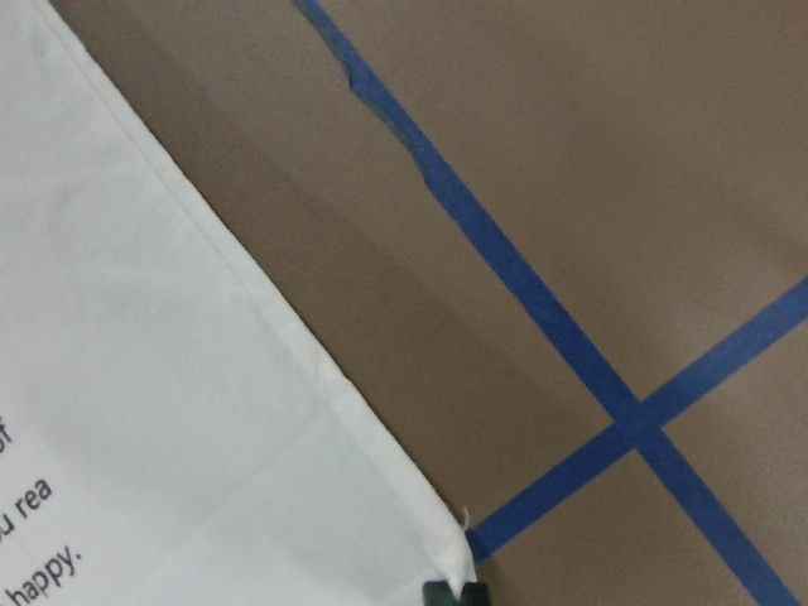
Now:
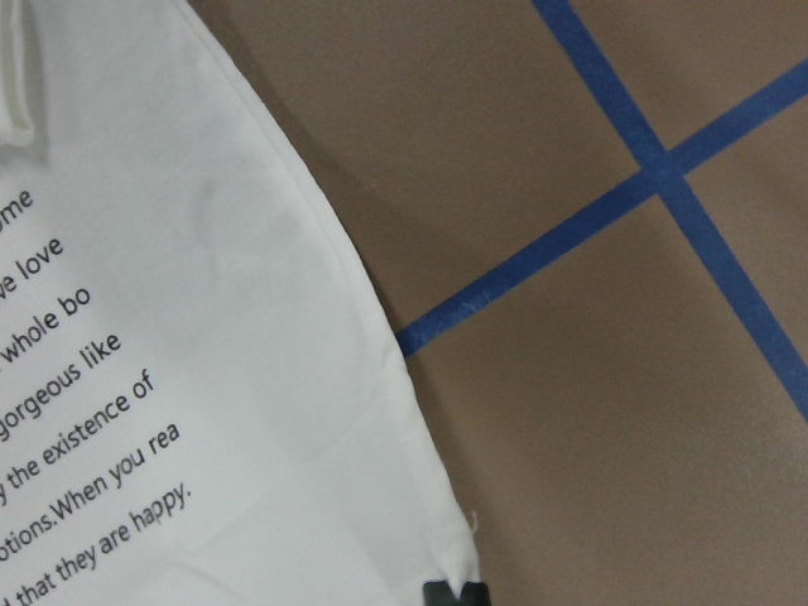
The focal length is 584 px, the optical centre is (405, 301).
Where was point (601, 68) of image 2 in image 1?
[559, 317]
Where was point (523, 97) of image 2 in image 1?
[478, 350]
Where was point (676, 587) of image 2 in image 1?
out of view
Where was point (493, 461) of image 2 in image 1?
out of view
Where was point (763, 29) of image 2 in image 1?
[725, 271]
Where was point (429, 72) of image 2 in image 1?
[375, 327]
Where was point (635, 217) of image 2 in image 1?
[614, 476]
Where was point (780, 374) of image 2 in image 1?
out of view
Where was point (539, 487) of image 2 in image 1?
out of view
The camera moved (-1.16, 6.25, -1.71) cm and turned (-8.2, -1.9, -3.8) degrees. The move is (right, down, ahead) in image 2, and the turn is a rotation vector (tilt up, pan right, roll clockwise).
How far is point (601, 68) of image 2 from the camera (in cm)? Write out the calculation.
Same point in image 1: (559, 317)
Lens distortion: small
With the camera's turn undone = (559, 317) rotated by (8.2, 1.9, 3.8) degrees = (582, 244)
Disparity in y = 244 - 68 = 176 px
Pixels from centre = 244 - 301 = -57 px
Depth = (focal length * move down - pixels from centre * move ahead) / disparity = (584 * 6.25 - (-57) * (-1.71)) / 176 = (3650 - 97.47) / 176 = 3552.53 / 176 = 20.2 cm
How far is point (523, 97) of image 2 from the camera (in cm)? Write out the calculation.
Same point in image 1: (478, 350)
Lens distortion: small
With the camera's turn undone = (478, 350) rotated by (8.2, 1.9, 3.8) degrees = (497, 272)
Disparity in y = 272 - 97 = 175 px
Pixels from centre = 272 - 301 = -29 px
Depth = (focal length * move down - pixels from centre * move ahead) / disparity = (584 * 6.25 - (-29) * (-1.71)) / 175 = (3650 - 49.59) / 175 = 3600.41 / 175 = 20.6 cm
